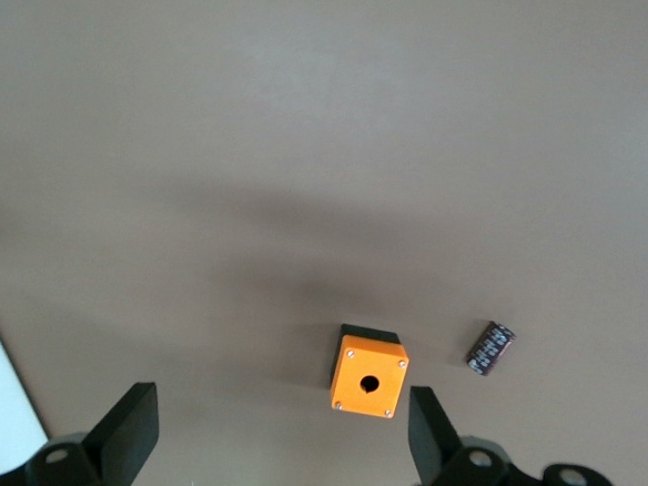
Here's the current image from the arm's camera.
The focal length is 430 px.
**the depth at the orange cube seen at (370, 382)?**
About 49 cm from the camera.

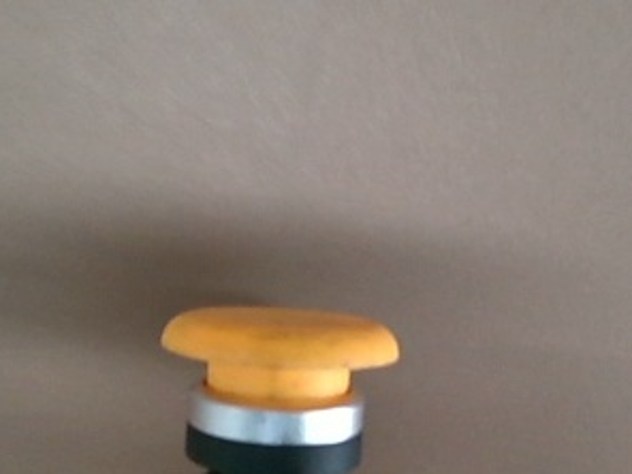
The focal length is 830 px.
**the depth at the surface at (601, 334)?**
About 22 cm from the camera.

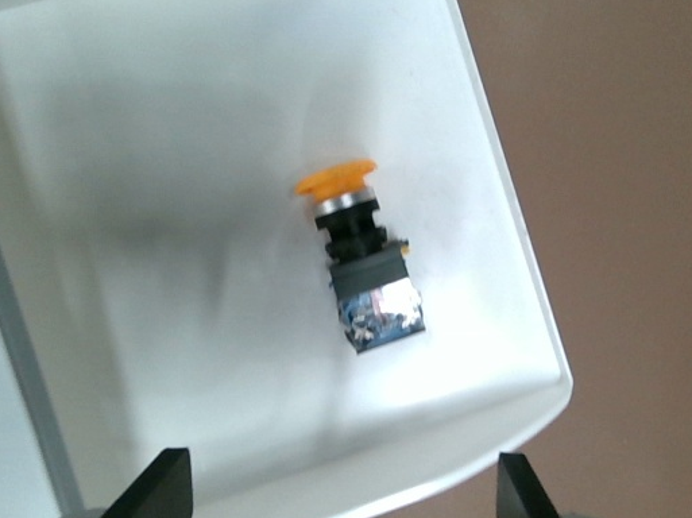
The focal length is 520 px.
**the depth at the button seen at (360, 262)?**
About 23 cm from the camera.

